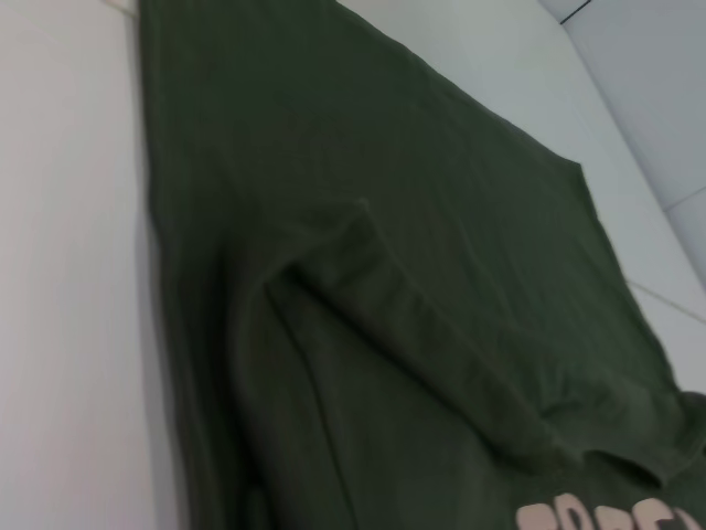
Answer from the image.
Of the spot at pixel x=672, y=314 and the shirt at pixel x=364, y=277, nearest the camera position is the shirt at pixel x=364, y=277.
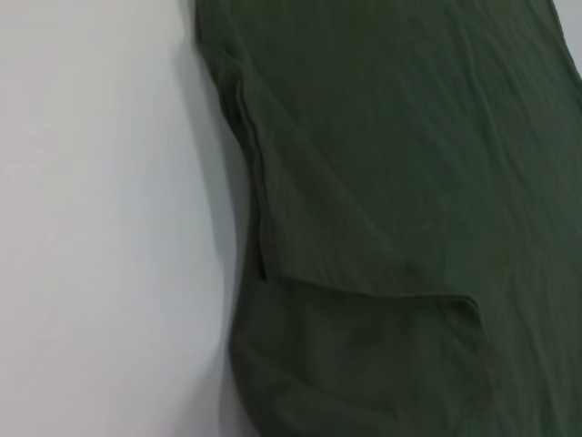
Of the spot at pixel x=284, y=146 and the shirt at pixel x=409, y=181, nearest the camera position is the spot at pixel x=284, y=146.
